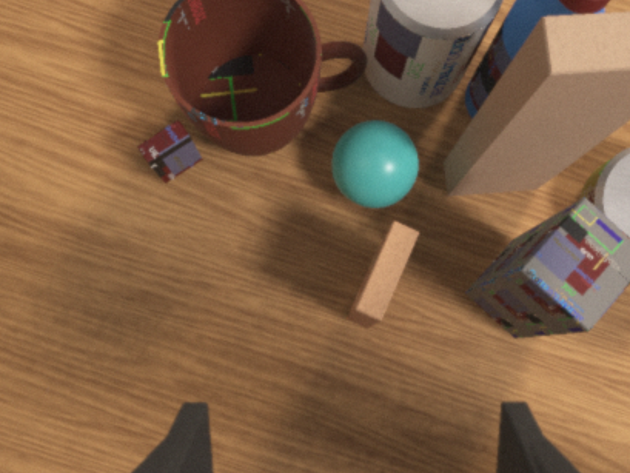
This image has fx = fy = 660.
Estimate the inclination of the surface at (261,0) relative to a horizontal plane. 88°
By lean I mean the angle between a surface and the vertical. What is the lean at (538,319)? 0°
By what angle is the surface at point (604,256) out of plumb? 90°
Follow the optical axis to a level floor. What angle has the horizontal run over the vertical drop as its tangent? 10°
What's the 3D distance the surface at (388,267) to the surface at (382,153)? 0.08 metres
